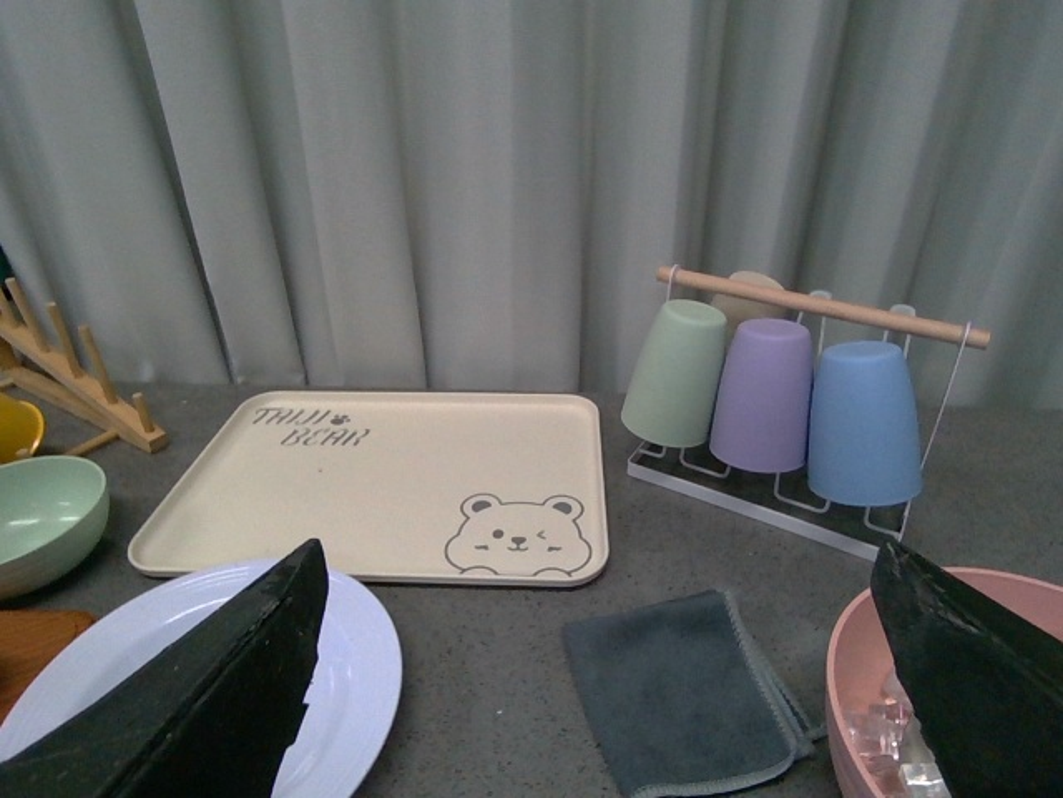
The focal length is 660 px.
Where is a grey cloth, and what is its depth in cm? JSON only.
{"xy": [691, 715], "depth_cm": 39.1}
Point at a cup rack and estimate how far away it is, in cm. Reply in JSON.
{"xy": [776, 499], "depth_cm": 56.5}
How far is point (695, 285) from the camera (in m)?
0.565
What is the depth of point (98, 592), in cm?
49.9
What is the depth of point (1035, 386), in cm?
71.6
